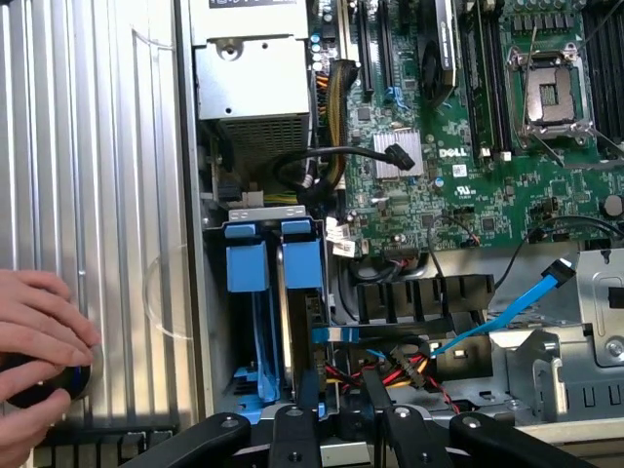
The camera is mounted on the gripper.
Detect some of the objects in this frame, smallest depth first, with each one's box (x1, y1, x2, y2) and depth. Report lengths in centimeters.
1. black power cable: [273, 144, 414, 193]; 29.6 cm
2. black cooling fan: [418, 0, 457, 107]; 30.5 cm
3. black power cable: [349, 260, 403, 283]; 34.9 cm
4. silver heat sink: [373, 130, 424, 179]; 35.6 cm
5. black power cable: [494, 215, 624, 290]; 36.8 cm
6. green motherboard: [345, 0, 624, 255]; 36.8 cm
7. metal CPU socket: [524, 66, 577, 127]; 37.3 cm
8. corrugated metal panel: [0, 0, 196, 427]; 38.3 cm

